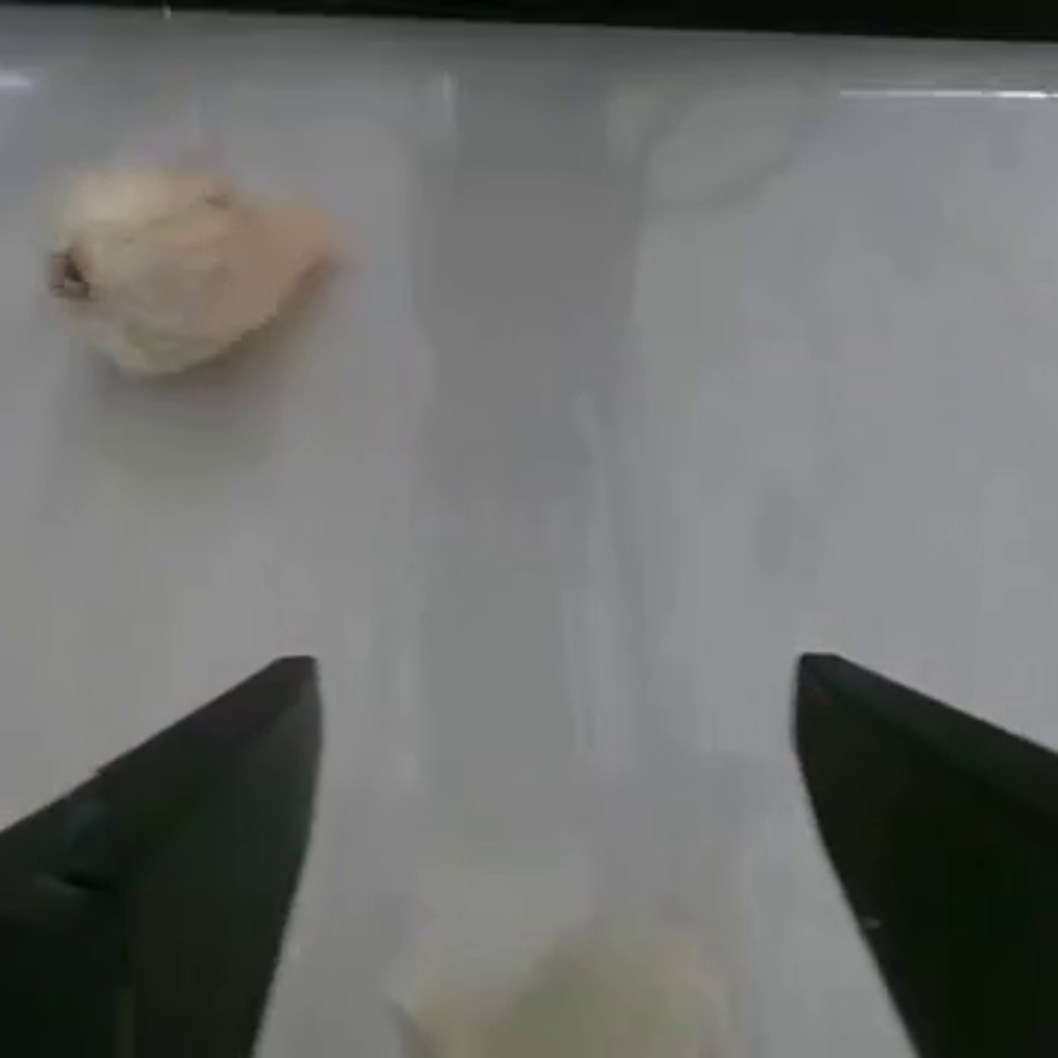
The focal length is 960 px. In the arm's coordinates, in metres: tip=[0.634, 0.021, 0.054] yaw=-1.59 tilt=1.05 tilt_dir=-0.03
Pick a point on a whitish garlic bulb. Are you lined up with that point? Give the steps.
Whitish garlic bulb: at (571, 985)
Going straight down, the gripper lands at: (532, 843)
Gap right in the image ~ 0.004 m
Gap up in the image ~ -0.020 m
Image right, in the arm's axes = (cos(yaw), sin(yaw)) = (cos(-1.59), sin(-1.59)) = (-0.019, -1.000)
Image up, in the arm's axes = (-sin(yaw), cos(yaw)) = (1.000, -0.019)
Move = gap right * image right + gap up * image up = 0.004 * (-0.019, -1.000) + (-0.020) * (1.000, -0.019) = (-0.020, -0.004) m
New position = tip + move = (0.634, 0.021) + (-0.020, -0.004) = (0.614, 0.017) m
Length of the move = sqrt((-0.020)**2 + (-0.004)**2) = 0.02040 m
Lined up (within 0.02 m)? 0.02040 >= 0.02, so no
